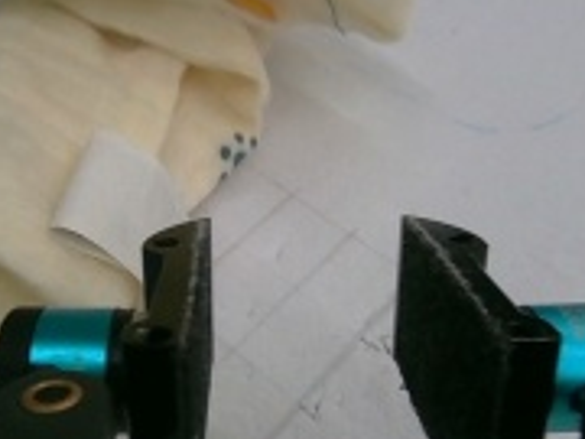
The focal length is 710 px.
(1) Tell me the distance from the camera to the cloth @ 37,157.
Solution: 6.0 inches from the camera.
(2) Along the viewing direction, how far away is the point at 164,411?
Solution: Maybe 2.8 inches.
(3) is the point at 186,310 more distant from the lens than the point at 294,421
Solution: no
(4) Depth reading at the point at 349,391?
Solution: Estimated at 6.3 inches.
